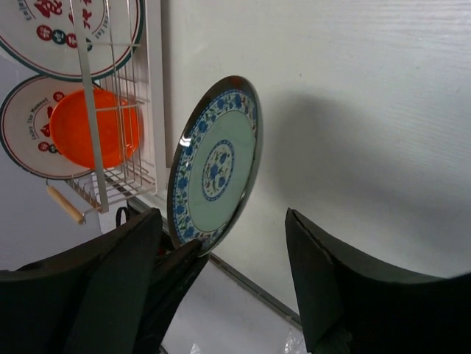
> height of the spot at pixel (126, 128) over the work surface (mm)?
~50 millimeters.
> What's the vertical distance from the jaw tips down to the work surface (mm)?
~218 millimeters.
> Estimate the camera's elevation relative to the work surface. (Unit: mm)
~312 millimeters.
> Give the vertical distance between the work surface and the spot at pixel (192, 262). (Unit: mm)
~206 millimeters.
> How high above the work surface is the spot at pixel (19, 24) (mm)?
~193 millimeters.
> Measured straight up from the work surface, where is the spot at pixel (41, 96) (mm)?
~155 millimeters.
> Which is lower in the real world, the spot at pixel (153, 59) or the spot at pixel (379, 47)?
The spot at pixel (379, 47).
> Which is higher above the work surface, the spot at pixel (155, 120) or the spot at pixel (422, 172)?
The spot at pixel (155, 120).
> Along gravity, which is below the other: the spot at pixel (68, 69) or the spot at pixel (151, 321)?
The spot at pixel (68, 69).
